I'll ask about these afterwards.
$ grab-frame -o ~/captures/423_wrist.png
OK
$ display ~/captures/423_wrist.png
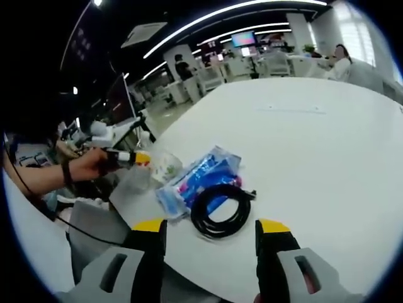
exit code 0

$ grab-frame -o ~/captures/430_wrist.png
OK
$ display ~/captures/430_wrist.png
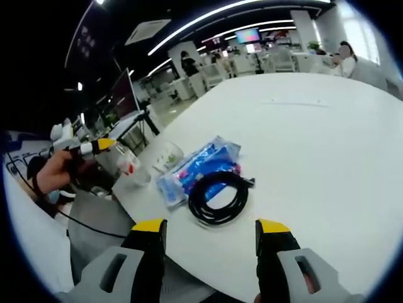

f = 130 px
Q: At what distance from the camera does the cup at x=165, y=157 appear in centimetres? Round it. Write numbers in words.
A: thirty-five centimetres
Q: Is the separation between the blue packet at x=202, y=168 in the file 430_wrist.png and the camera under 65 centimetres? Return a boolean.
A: true
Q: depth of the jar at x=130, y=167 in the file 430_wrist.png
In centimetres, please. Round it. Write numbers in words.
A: thirty-three centimetres
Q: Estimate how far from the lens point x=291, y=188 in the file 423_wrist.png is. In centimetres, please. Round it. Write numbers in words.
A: twenty-two centimetres
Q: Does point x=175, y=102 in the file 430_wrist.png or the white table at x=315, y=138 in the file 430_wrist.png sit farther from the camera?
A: point x=175, y=102 in the file 430_wrist.png
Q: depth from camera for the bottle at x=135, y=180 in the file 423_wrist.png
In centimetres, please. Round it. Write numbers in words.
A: forty-six centimetres
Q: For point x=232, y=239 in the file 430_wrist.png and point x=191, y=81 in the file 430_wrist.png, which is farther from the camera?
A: point x=191, y=81 in the file 430_wrist.png
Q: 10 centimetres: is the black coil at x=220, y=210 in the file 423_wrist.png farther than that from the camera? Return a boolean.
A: true
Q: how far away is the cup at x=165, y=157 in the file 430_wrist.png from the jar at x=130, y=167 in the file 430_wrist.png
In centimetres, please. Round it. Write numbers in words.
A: eleven centimetres
